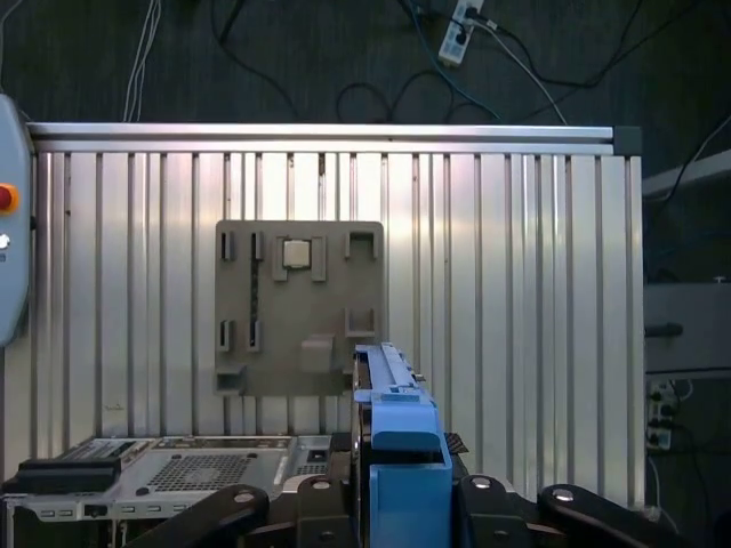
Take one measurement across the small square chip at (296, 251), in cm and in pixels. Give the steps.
Actual size ≈ 3.5 cm
Edges: (296, 240), (296, 268)
Size in the image = 268 - 240 = 28 px
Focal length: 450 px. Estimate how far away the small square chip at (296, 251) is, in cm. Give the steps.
Distance from the camera = focal length · actual size / size in the image = 450 · 3.5 / 28 = 56.2 cm
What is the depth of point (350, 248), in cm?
56.2
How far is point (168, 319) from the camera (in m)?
0.56
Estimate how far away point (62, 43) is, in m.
1.41
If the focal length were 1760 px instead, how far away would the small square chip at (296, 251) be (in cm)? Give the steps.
Distance from the camera = focal length · actual size / size in the image = 1760 · 3.5 / 28 = 220.0 cm
